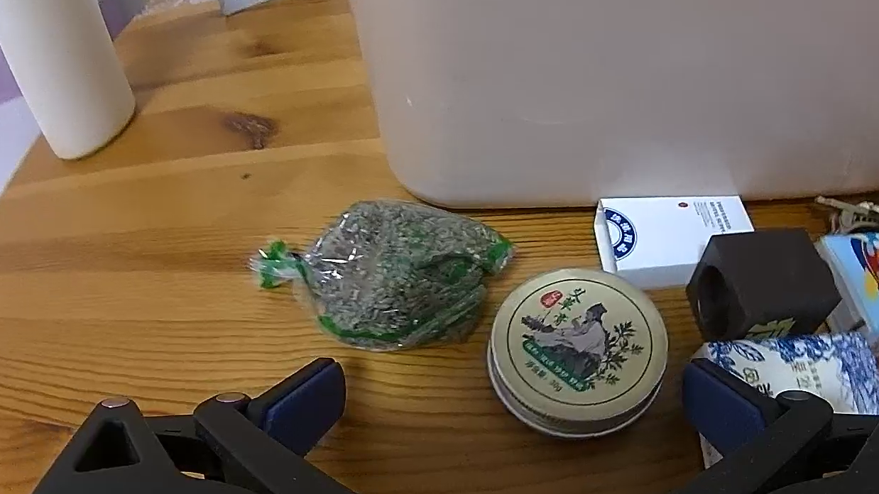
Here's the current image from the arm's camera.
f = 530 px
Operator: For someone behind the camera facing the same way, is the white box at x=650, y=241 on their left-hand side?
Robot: no
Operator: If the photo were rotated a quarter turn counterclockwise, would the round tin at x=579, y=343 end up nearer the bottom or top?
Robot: top
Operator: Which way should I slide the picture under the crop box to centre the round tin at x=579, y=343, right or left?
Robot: left
